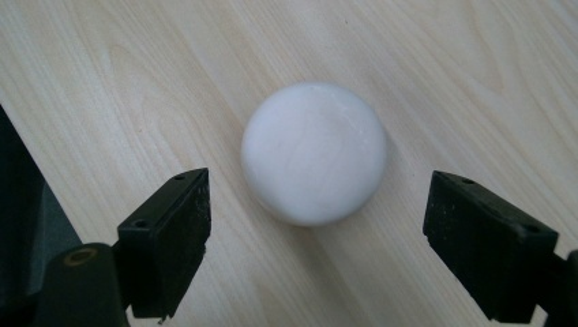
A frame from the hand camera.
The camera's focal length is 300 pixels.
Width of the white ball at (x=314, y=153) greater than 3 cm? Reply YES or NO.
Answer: YES.
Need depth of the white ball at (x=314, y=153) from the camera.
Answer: Around 5.0 in.
